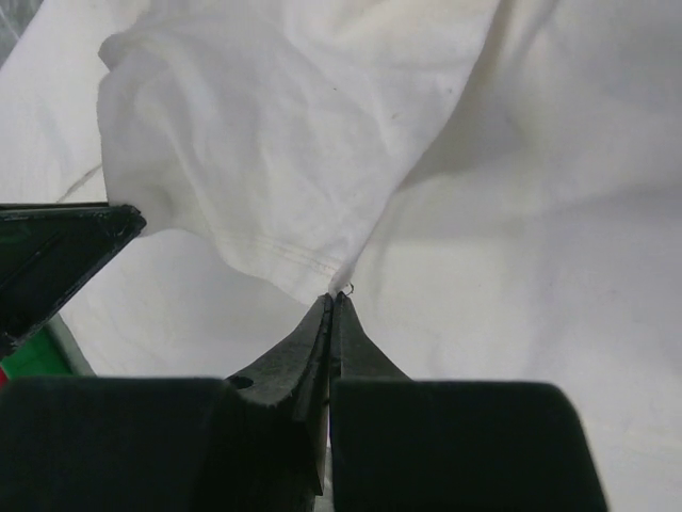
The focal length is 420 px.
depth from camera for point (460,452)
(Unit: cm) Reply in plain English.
The distance from the camera to point (460,452) is 3.0 centimeters.
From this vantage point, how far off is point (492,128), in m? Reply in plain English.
In camera coordinates, point (492,128) has a depth of 0.179 meters.
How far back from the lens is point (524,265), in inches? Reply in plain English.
From the lens, point (524,265) is about 7.7 inches away.
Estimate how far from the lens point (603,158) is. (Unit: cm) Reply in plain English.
From where the picture was taken, point (603,158) is about 16.3 centimeters away.
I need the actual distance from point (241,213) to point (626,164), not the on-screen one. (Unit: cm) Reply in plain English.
Straight-line distance, point (241,213) to point (626,164): 17.5 centimeters.
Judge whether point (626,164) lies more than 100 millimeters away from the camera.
Yes.
